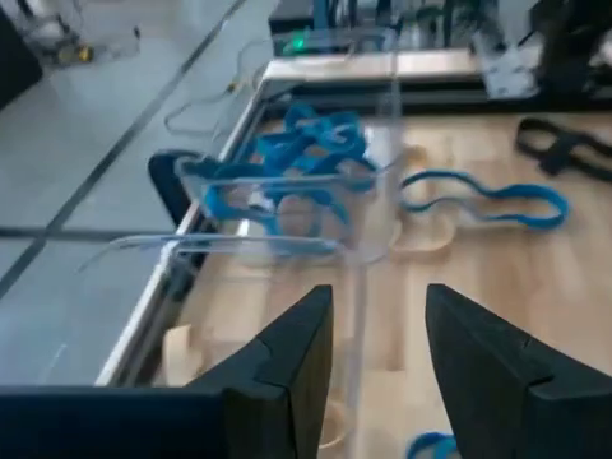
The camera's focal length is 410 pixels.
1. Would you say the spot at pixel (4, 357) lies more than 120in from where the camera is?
no
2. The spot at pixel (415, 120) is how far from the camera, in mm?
Close to 489mm.
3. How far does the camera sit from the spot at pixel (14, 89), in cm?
291.1cm from the camera.
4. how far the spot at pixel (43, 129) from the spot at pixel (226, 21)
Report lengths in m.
I'd say 1.698m.
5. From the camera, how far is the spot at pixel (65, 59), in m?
3.355m.
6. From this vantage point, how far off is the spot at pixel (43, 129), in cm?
Looks like 259.1cm.
